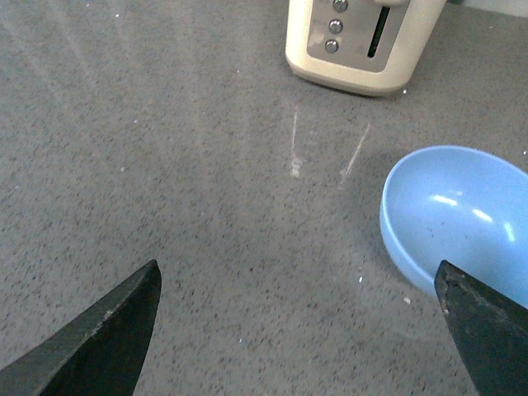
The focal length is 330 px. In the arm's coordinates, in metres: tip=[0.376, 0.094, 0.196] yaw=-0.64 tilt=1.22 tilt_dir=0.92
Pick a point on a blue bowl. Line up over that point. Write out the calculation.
Blue bowl: pixel (455, 201)
Spot straight below the gripper: (269, 384)
Error right in the image ≈ 0.173 m
Error up in the image ≈ 0.146 m
Image right, in the arm's axes = (cos(yaw), sin(yaw)) = (cos(-0.64), sin(-0.64)) = (0.802, -0.597)
Image up, in the arm's axes = (-sin(yaw), cos(yaw)) = (0.597, 0.802)
Move = error right × image right + error up × image up = 0.173 × (0.802, -0.597) + 0.146 × (0.597, 0.802) = (0.226, 0.014) m
New position = tip + move = (0.376, 0.094) + (0.226, 0.014) = (0.602, 0.108) m
Length of the move = √(0.226² + 0.014²) = 0.226 m
Lined up already (within 0.02 m)? 0.226 ≥ 0.02, so no
